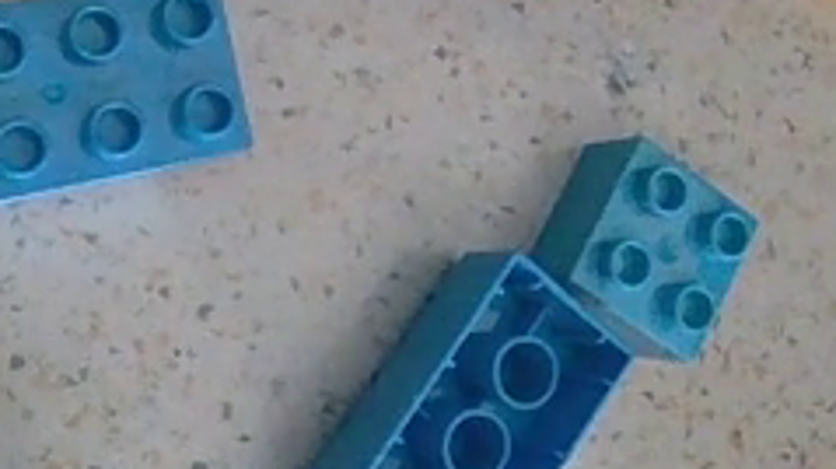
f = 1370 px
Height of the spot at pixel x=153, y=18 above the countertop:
0.020 meters
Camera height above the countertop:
0.239 meters
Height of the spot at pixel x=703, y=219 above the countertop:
0.020 meters
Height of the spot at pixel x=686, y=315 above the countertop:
0.019 meters
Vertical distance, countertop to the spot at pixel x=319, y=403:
0.000 meters
